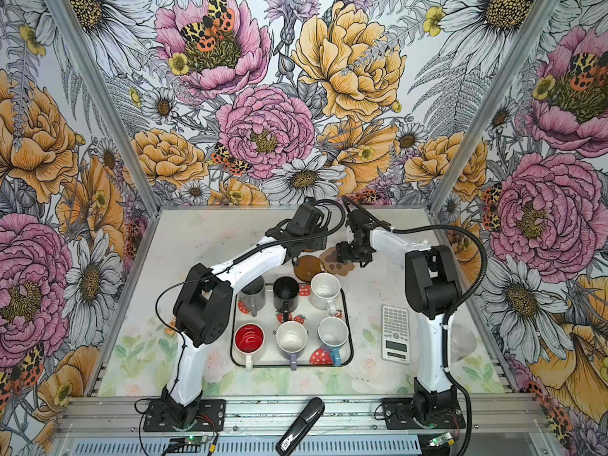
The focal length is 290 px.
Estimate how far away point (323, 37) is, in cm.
82.1
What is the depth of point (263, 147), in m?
1.08
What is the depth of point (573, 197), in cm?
68.7
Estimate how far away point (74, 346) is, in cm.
79.6
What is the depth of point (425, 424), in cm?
71.3
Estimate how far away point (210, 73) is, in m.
0.89
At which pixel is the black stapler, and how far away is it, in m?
(315, 408), 0.709 m
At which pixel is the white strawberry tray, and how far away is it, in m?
(307, 334), 0.803 m
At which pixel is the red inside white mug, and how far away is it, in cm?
(249, 338), 86.0 cm
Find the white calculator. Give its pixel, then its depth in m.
(396, 339), 0.868 m
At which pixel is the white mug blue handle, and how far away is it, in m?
(332, 331), 0.865 m
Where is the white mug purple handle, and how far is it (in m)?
(291, 337), 0.878 m
